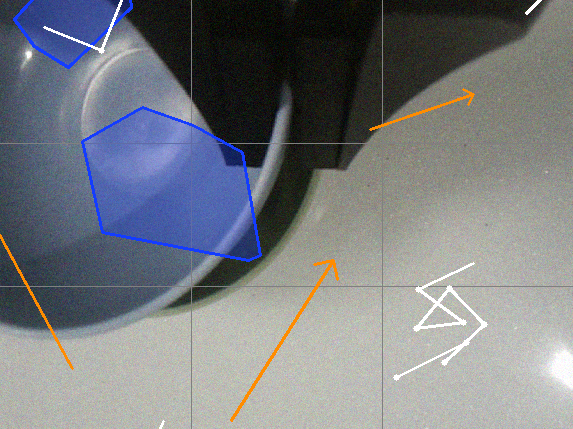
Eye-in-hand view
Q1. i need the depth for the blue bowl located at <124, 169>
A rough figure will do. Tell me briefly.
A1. 168 millimeters from the camera.

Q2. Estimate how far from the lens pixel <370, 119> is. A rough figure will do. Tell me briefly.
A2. The depth is 87 millimeters.

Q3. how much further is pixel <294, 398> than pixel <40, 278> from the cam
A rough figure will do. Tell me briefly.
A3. 64 millimeters, approximately.

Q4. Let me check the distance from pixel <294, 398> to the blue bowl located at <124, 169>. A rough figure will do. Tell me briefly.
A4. ~129 millimeters

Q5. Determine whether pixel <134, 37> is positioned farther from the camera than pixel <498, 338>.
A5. No

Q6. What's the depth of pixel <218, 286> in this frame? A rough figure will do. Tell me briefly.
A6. 187 millimeters.

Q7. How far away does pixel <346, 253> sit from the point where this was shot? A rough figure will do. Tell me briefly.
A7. Somewhere near 200 millimeters.

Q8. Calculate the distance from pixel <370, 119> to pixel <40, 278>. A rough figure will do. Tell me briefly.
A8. Straight line: 119 millimeters.

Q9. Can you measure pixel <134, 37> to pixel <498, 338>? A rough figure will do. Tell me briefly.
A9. 193 millimeters or so.

